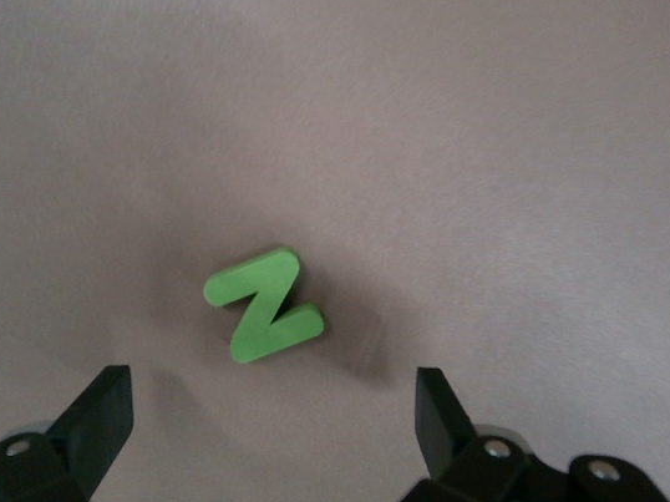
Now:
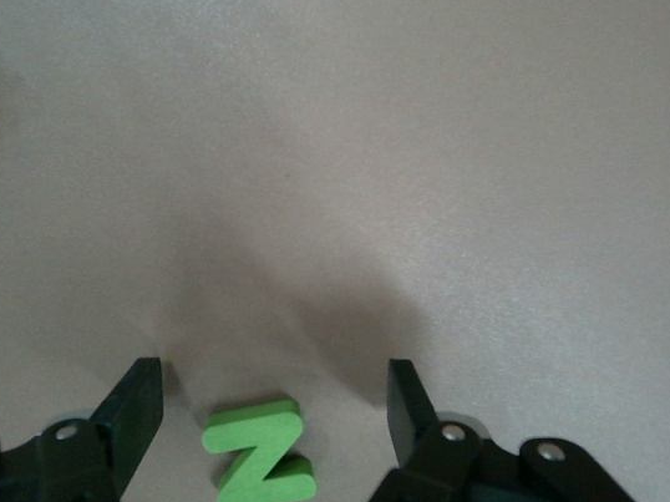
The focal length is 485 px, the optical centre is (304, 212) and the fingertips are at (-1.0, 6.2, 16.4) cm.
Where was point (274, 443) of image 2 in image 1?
[274, 286]
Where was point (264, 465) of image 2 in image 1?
[269, 308]
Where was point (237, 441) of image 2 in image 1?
[238, 290]
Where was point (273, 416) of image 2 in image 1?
[269, 258]
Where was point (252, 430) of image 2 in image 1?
[251, 276]
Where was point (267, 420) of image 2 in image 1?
[264, 263]
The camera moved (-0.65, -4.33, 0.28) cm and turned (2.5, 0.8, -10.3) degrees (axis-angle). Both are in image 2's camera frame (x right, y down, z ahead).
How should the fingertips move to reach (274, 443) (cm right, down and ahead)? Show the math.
Same point in image 1: (274, 286)
Lens distortion: small
With the camera's turn undone = (274, 286) rotated by (-2.5, -0.8, 10.3) degrees = (252, 301)
Shift in y = 301 − 443 = -142 px
Pixels from centre = 301 − 212 = 89 px
Depth = (focal length × move down − pixels from centre × move ahead) ÷ shift = (485 × (-4.33) − 89 × 0.28) ÷ (-142) = (-2100.05 − 24.92) ÷ (-142) = -2124.97 ÷ (-142) = 15.0 cm
Right of the camera = (x − centre x) × depth ÷ focal length = (274 − 304) × 15.0 ÷ 485 = -0.9 cm
Down from the camera = (y − centre y) × depth ÷ focal length = (443 − 212) × 15.0 ÷ 485 = 7.1 cm
Offset = (right, down, depth) − fingertips = (-0.9, 7.1, 15.0) − (-1.0, 6.2, 16.4) = (0.1, 0.9, -1.4) cm
Between the fingers? yes
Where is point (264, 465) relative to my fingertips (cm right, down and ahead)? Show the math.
Same point in image 1: (269, 308)
Lens distortion: small
With the camera's turn undone = (269, 308) rotated by (-2.5, -0.8, 10.3) degrees = (243, 322)
Shift in y = 322 − 465 = -143 px
Pixels from centre = 322 − 212 = 110 px
Depth = (focal length × move down − pixels from centre × move ahead) ÷ shift = (485 × (-4.33) − 110 × 0.28) ÷ (-143) = (-2100.05 − 30.8) ÷ (-143) = -2130.85 ÷ (-143) = 14.9 cm
Right of the camera = (x − centre x) × depth ÷ focal length = (264 − 304) × 14.9 ÷ 485 = -1.2 cm
Down from the camera = (y − centre y) × depth ÷ focal length = (465 − 212) × 14.9 ÷ 485 = 7.8 cm
Offset = (right, down, depth) − fingertips = (-1.2, 7.8, 14.9) − (-1.0, 6.2, 16.4) = (-0.2, 1.6, -1.5) cm
Between the fingers? maybe
